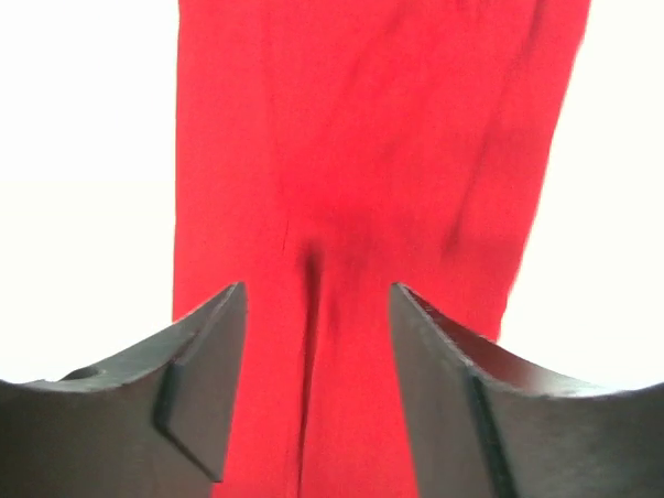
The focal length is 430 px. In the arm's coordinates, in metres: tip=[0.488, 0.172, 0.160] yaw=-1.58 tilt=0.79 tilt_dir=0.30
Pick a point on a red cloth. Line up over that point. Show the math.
Red cloth: pixel (369, 112)
Spot straight below the gripper: (381, 241)
Gap right in the image ≈ -0.008 m
Gap up in the image ≈ 0.079 m
Image right, in the arm's axes = (cos(yaw), sin(yaw)) = (cos(-1.58), sin(-1.58)) = (-0.009, -1.000)
Image up, in the arm's axes = (-sin(yaw), cos(yaw)) = (1.000, -0.009)
Move = gap right * image right + gap up * image up = -0.008 * (-0.009, -1.000) + 0.079 * (1.000, -0.009) = (0.079, 0.007) m
New position = tip + move = (0.488, 0.172) + (0.079, 0.007) = (0.567, 0.179) m
Length of the move = sqrt(0.079^2 + 0.007^2) = 0.079 m
Lined up before moving (within 0.02 m)? 0.079 >= 0.02, so no
